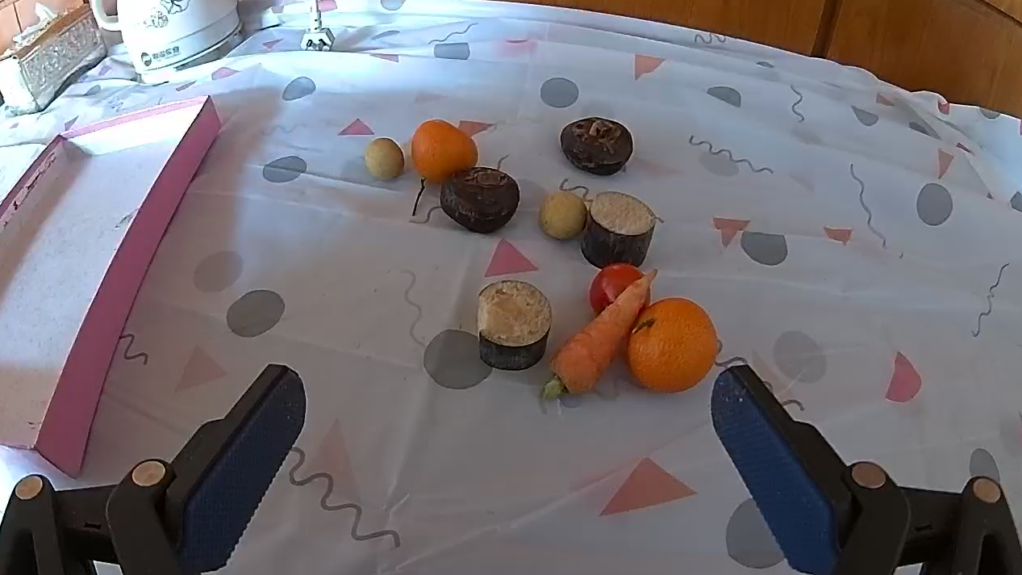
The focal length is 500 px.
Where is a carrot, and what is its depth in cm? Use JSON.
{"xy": [598, 335], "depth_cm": 19.1}
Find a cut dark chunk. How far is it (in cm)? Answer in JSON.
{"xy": [513, 322], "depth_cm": 19.7}
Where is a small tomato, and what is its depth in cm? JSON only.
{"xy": [615, 285], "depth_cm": 21.7}
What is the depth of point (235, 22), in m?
0.495
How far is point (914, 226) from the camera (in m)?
0.263
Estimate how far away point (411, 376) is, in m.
0.196
